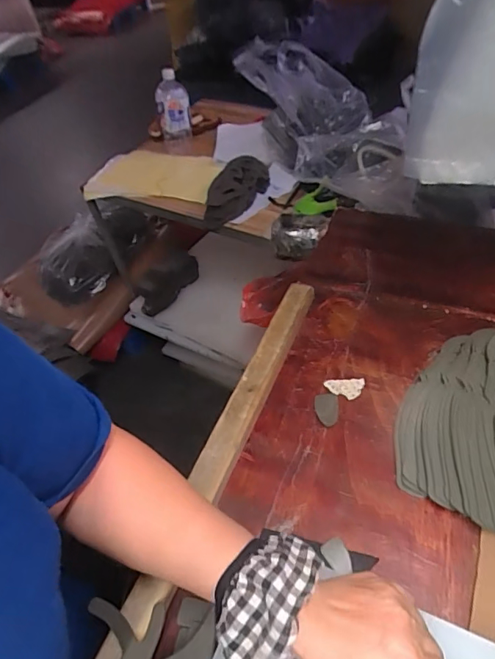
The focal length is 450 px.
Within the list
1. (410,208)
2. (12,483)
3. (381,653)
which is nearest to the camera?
(12,483)

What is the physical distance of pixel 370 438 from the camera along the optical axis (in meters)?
0.48

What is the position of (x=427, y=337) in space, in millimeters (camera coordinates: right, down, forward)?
(222, 10, 554)

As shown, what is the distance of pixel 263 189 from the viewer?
113.3cm

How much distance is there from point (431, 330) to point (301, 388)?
0.18m

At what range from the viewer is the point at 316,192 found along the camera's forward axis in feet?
3.30

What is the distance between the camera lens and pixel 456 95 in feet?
1.34

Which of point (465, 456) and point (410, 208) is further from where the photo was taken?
point (410, 208)

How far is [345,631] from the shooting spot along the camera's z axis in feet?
0.95

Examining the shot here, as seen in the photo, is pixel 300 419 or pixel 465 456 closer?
pixel 465 456

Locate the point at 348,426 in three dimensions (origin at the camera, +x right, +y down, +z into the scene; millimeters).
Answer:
(110, 105, 491)

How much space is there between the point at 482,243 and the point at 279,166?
0.67 meters

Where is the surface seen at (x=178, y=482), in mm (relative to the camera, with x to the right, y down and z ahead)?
(-54, 120, 357)

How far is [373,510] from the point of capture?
1.425 ft

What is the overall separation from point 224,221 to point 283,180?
0.748 ft

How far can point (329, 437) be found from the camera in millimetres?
485

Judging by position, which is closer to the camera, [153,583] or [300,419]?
[153,583]

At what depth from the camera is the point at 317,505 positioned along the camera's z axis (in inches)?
17.40

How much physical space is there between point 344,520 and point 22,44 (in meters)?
2.80

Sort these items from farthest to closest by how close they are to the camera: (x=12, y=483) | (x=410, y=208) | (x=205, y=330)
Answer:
(x=205, y=330) → (x=410, y=208) → (x=12, y=483)

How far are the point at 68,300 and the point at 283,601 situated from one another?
1427mm

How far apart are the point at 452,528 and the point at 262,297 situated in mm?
624

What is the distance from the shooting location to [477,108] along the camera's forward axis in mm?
411
